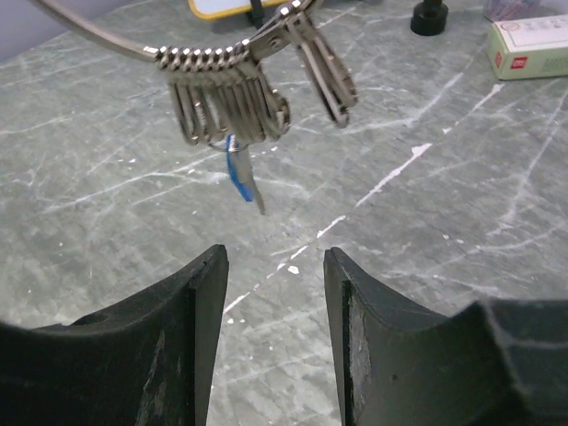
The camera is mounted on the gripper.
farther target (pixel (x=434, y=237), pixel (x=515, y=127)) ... pixel (x=515, y=127)
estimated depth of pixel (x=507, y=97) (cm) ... 35.2
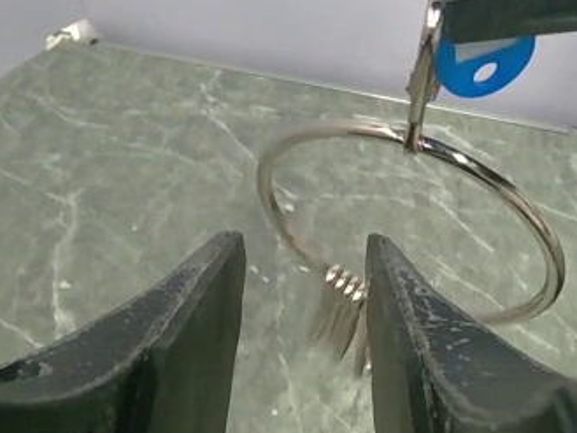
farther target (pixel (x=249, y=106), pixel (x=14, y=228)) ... pixel (x=249, y=106)
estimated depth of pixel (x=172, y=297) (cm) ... 11.1
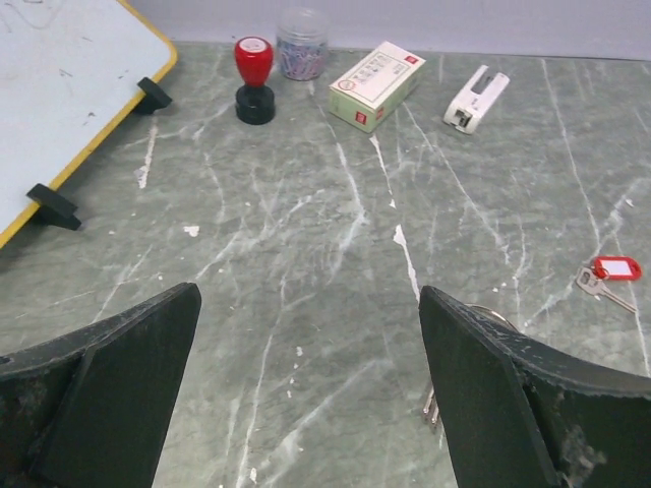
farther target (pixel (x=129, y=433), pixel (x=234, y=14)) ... pixel (x=234, y=14)
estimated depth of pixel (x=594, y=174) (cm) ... 42.9
